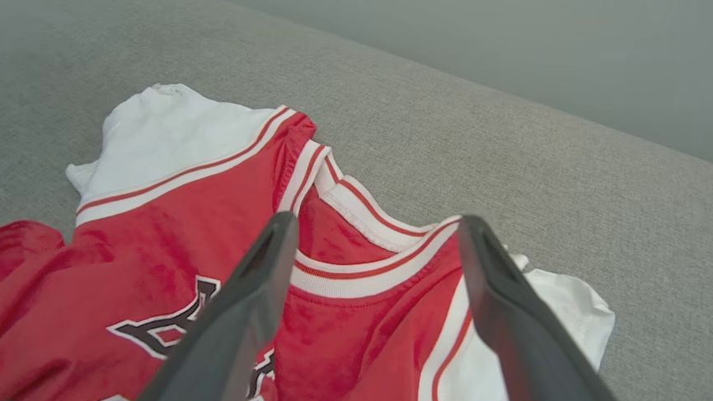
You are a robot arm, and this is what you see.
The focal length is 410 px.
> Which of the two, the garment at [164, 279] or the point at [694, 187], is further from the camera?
point at [694, 187]
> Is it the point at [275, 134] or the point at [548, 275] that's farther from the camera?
point at [275, 134]
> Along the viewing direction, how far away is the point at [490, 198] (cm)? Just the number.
29.0
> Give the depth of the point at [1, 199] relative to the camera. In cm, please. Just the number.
27.7
